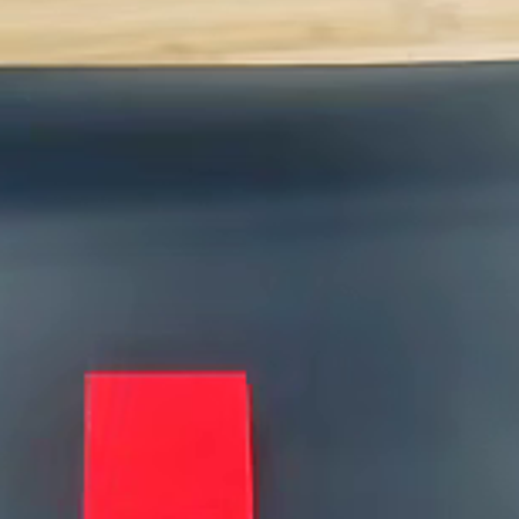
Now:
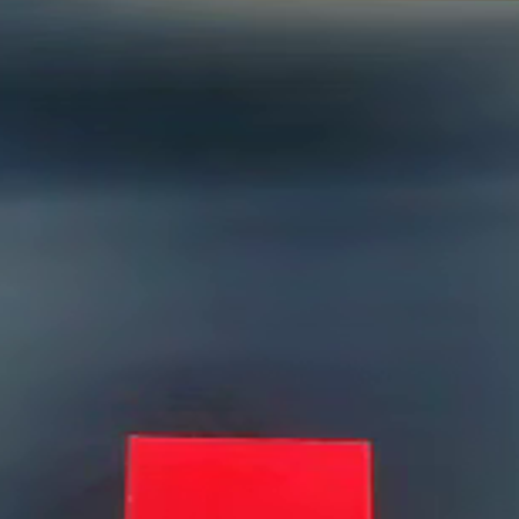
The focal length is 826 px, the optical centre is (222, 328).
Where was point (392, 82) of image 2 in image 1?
[268, 132]
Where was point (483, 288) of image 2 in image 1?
[336, 280]
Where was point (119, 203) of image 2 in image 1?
[66, 225]
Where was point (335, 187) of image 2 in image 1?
[226, 209]
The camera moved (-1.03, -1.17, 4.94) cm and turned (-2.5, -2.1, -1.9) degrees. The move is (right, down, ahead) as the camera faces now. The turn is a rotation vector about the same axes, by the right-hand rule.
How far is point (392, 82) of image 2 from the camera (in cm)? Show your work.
Match in image 1: (268, 132)
Lens distortion: small
Without the rotation = (268, 132) rotated by (2.5, 2.1, 1.9) degrees = (306, 95)
Disparity in x = 306 - 392 = -86 px
Pixels from centre = 306 - 222 = 84 px
Depth = (focal length × move right - pixels from centre × move ahead) / disparity = (826 × (-1.03) - 84 × 4.94) / (-86) = (-850.78 - 414.96) / (-86) = -1265.74 / (-86) = 14.7 cm
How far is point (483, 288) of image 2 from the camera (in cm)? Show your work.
Match in image 1: (336, 280)
Lens distortion: small
Without the rotation = (336, 280) rotated by (2.5, 2.1, 1.9) degrees = (370, 248)
Disparity in x = 370 - 483 = -113 px
Pixels from centre = 370 - 222 = 148 px
Depth = (focal length × move right - pixels from centre × move ahead) / disparity = (826 × (-1.03) - 148 × 4.94) / (-113) = (-850.78 - 731.12) / (-113) = -1581.9 / (-113) = 14.0 cm
